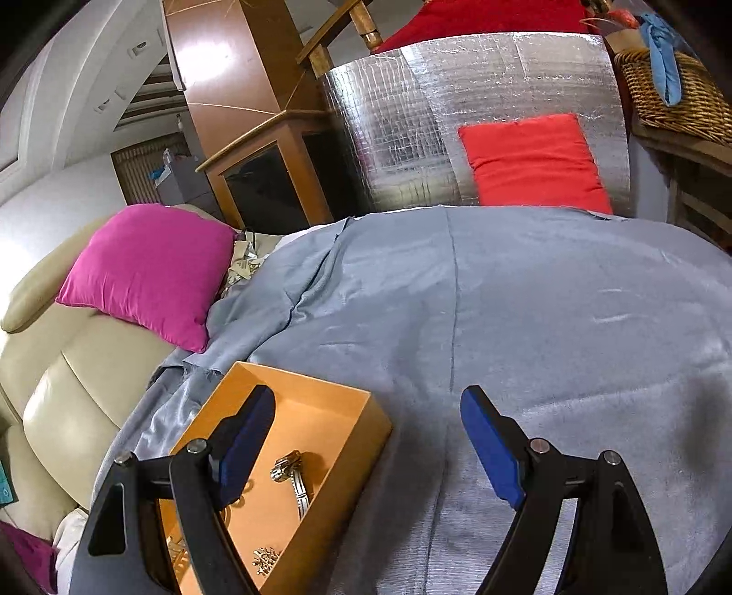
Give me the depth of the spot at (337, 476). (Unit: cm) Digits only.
17.3
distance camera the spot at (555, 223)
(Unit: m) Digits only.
0.483
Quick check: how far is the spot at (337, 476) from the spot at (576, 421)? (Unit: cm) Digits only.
21.2
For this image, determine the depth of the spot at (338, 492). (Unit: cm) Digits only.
17.3
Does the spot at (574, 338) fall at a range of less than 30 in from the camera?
Yes
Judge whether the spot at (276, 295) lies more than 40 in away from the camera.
No
